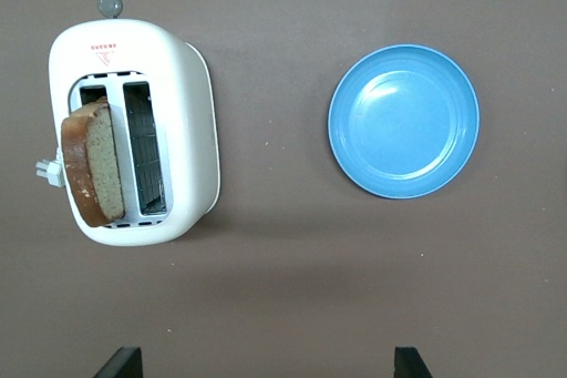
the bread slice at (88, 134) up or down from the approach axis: Up
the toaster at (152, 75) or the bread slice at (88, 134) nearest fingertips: The bread slice
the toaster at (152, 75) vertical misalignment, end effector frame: 0.153 m up
